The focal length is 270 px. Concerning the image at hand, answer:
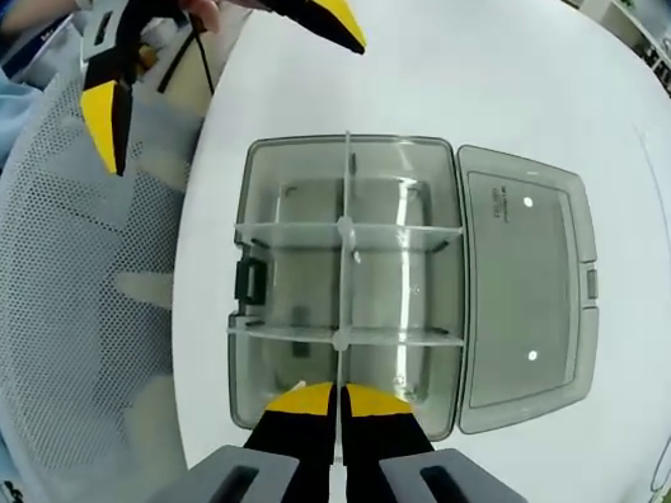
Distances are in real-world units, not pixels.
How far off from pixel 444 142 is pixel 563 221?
4.09 inches

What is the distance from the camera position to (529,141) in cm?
17.4

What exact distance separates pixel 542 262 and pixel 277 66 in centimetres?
27.8

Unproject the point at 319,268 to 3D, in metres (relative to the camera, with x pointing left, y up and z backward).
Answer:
(0.010, -0.011, -0.171)

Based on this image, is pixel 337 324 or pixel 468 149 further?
pixel 337 324

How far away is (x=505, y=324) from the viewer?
0.418 feet

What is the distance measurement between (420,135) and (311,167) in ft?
0.29

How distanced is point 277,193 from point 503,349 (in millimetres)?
178

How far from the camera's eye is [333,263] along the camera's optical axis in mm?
171

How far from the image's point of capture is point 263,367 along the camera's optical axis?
0.533 ft

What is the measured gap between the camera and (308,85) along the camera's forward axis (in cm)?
20.5

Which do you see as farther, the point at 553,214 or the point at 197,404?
the point at 197,404

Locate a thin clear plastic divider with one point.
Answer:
(338, 362)

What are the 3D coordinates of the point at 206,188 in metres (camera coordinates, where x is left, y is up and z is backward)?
(0.104, 0.052, -0.195)

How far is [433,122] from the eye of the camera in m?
0.18

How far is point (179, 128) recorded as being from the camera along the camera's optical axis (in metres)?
0.20

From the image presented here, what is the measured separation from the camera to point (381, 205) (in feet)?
0.57
